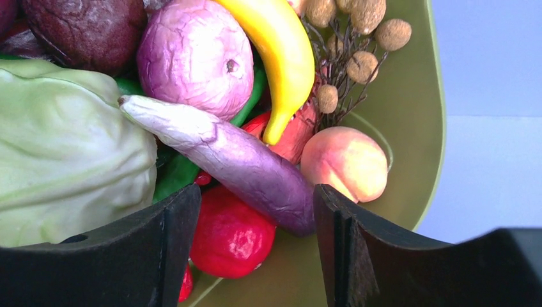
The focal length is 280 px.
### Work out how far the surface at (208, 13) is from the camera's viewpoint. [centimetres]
14.1 centimetres

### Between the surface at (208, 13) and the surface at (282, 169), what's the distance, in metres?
0.096 metres

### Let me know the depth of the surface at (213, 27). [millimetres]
141 millimetres

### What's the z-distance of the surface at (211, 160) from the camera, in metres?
0.143 metres

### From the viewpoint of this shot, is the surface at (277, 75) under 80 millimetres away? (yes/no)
no

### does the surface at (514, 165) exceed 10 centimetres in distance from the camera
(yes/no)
yes

